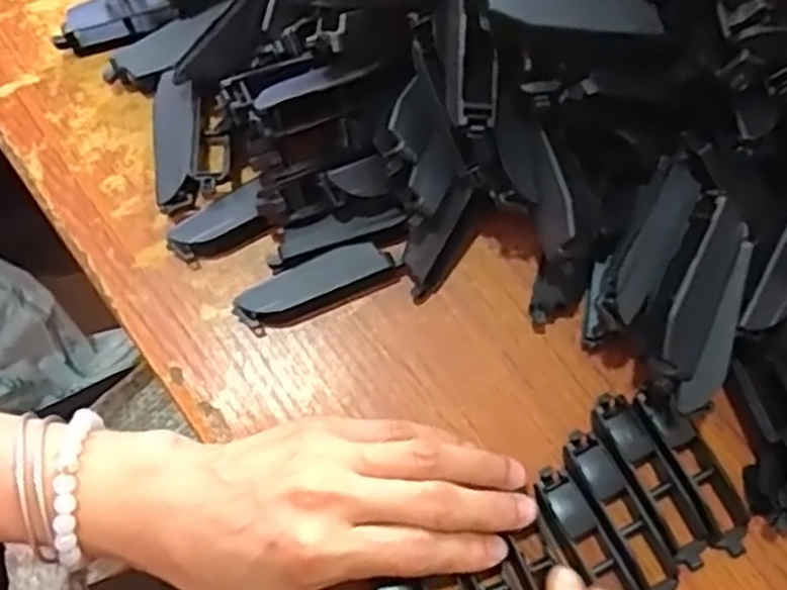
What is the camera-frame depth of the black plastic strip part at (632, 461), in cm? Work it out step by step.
Edges: (597, 399), (702, 566)
True size across the view ≈ 8.2 cm
Apparent size = √((702 - 597)² + (566 - 399)²) = 197 px
Focal length ≈ 790 px
Distance = focal length × true size / apparent size = 790 × 8.2 / 197 = 32.9 cm
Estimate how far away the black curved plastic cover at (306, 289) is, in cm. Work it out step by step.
Edges: (239, 319), (388, 252)
True size across the view ≈ 7.3 cm
Apparent size = √((388 - 239)² + (319 - 252)²) = 163 px
Distance = focal length × true size / apparent size = 790 × 7.3 / 163 = 35.4 cm
